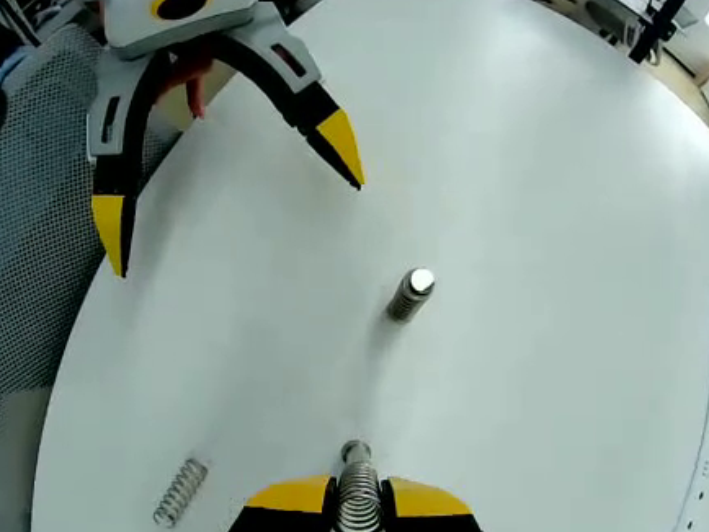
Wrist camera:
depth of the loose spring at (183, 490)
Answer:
15.7 cm, roughly.
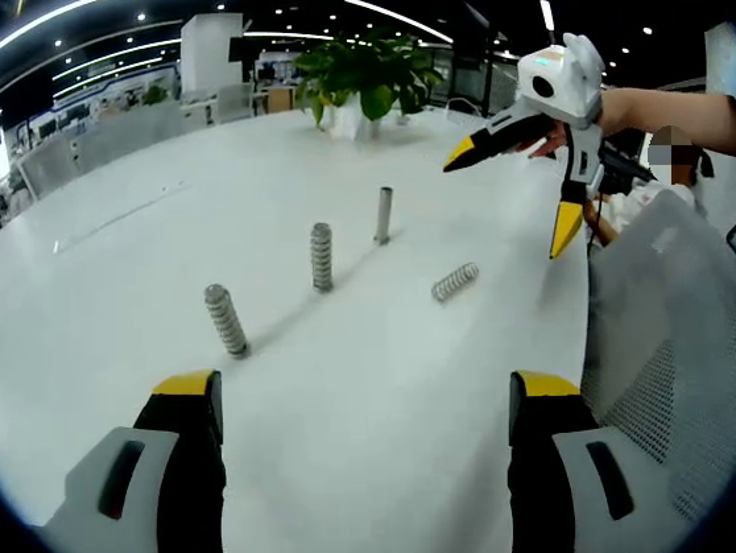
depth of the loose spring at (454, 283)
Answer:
23.5 cm, roughly.
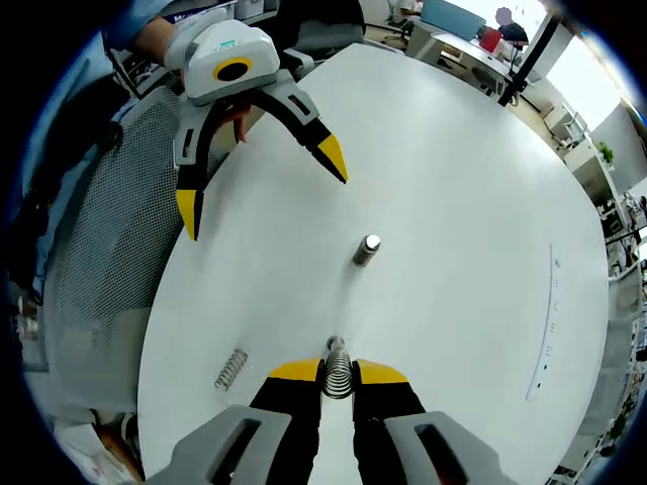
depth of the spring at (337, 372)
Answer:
9.6 cm, roughly.
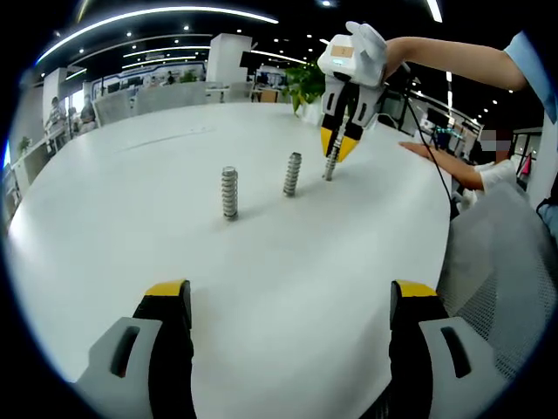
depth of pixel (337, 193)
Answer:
27.9 cm, roughly.
